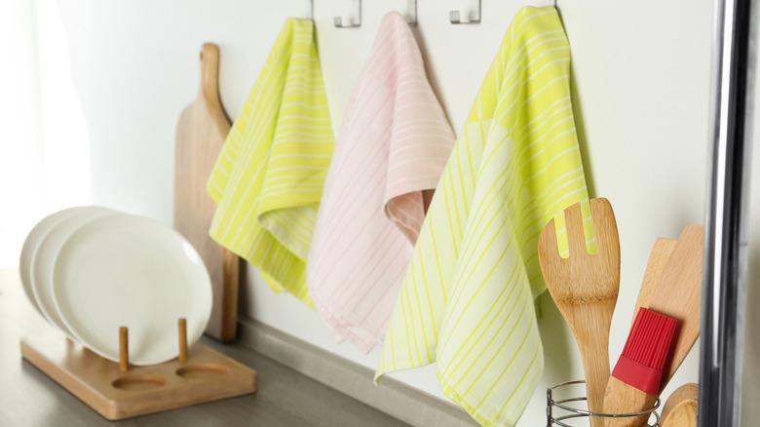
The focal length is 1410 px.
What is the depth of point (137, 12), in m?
2.290
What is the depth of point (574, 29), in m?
1.452
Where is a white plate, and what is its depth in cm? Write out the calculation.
Location: (131, 288)
Endpoints: (57, 260), (209, 317)
Size in pixels = sqrt((209 - 57)**2 + (317 - 260)**2) = 162 px
True size ~ 21.7 cm
Distance from the camera = focal length * true size / size in pixels = 1410 * 21.7 / 162 = 188.9 cm
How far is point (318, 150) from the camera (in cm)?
178.0
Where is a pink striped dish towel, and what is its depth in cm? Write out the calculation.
Location: (377, 187)
Endpoints: (348, 339), (406, 23)
Size in pixels = sqrt((406 - 348)**2 + (339 - 23)**2) = 321 px
True size ~ 37.2 cm
Distance from the camera = focal length * true size / size in pixels = 1410 * 37.2 / 321 = 163.4 cm
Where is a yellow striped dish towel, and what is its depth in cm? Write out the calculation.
Location: (277, 163)
Endpoints: (269, 284), (296, 19)
Size in pixels = sqrt((296 - 269)**2 + (284 - 19)**2) = 266 px
True size ~ 33.9 cm
Distance from the camera = focal length * true size / size in pixels = 1410 * 33.9 / 266 = 179.7 cm
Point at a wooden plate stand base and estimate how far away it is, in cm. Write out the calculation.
Location: (138, 381)
Endpoints: (21, 354), (255, 385)
Size in pixels = sqrt((255 - 21)**2 + (385 - 354)**2) = 236 px
True size ~ 30.0 cm
Distance from the camera = focal length * true size / size in pixels = 1410 * 30.0 / 236 = 179.2 cm
